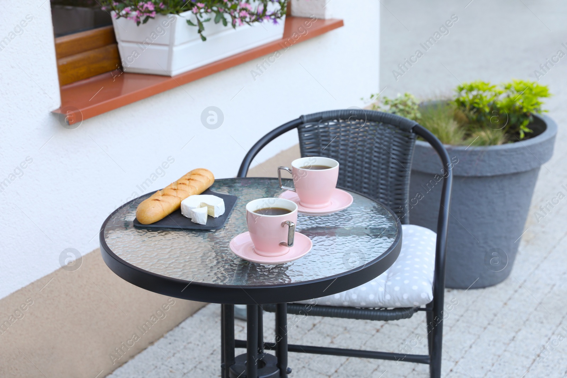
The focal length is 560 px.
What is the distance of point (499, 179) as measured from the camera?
2584mm

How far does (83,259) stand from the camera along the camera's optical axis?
2111mm

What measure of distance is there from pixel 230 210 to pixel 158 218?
0.21m

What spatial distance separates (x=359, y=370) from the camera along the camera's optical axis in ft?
7.36

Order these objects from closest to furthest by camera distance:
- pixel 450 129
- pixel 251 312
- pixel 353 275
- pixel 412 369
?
pixel 353 275, pixel 251 312, pixel 412 369, pixel 450 129

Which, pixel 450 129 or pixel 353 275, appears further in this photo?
pixel 450 129

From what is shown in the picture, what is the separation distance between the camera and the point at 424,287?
5.65ft

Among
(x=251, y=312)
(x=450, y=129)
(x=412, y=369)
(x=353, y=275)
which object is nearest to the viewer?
(x=353, y=275)

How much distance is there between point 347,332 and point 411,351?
0.98 ft

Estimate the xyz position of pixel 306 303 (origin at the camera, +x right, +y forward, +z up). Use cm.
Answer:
(7, 178, -37)

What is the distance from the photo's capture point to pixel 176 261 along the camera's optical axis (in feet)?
4.27

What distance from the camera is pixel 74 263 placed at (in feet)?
6.83

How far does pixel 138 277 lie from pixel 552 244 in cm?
264

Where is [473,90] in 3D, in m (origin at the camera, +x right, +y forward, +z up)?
(0.98, 2.87, 0.51)

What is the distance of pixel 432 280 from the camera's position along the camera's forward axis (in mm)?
1793

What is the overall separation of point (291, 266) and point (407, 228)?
96cm

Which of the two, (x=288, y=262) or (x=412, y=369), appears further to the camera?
(x=412, y=369)

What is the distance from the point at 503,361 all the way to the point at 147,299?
1509mm

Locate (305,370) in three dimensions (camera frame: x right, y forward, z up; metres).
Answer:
(0.09, 2.25, -0.73)

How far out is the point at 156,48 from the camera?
2.25m

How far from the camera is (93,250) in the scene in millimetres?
2146

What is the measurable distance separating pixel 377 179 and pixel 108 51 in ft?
4.03

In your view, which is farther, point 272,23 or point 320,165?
point 272,23
